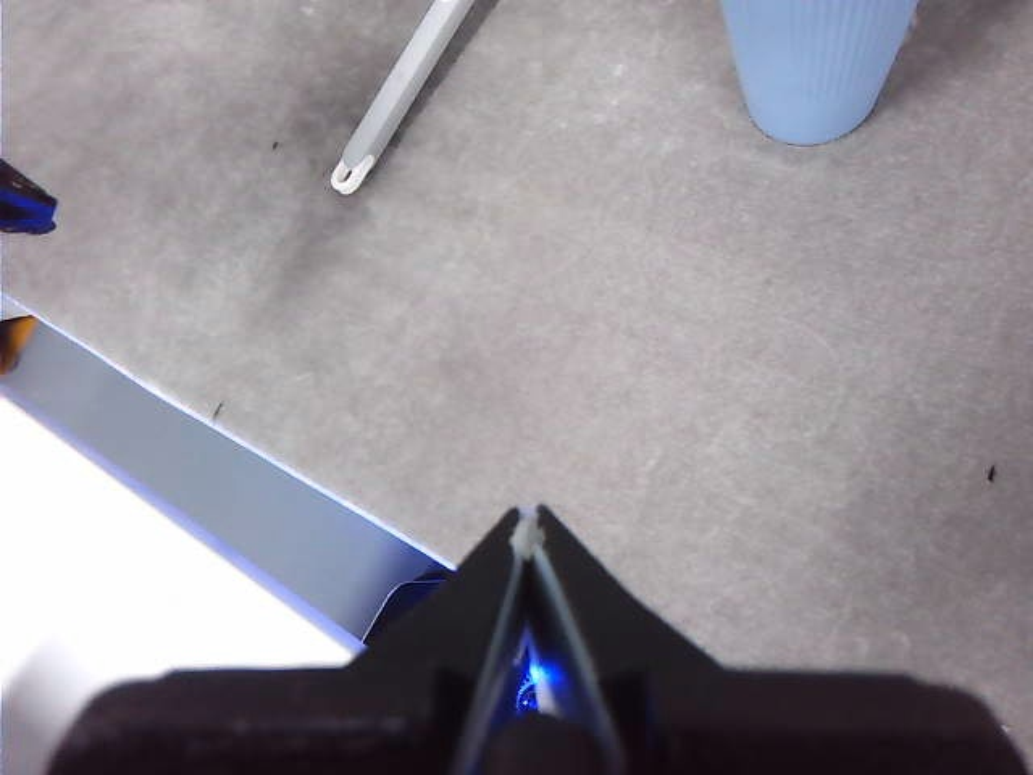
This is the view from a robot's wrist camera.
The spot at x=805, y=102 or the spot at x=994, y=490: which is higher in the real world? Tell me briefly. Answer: The spot at x=805, y=102 is higher.
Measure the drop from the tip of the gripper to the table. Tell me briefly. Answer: The drop is 17.3 centimeters.
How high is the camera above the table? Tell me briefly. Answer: The camera is at 30.2 centimeters.
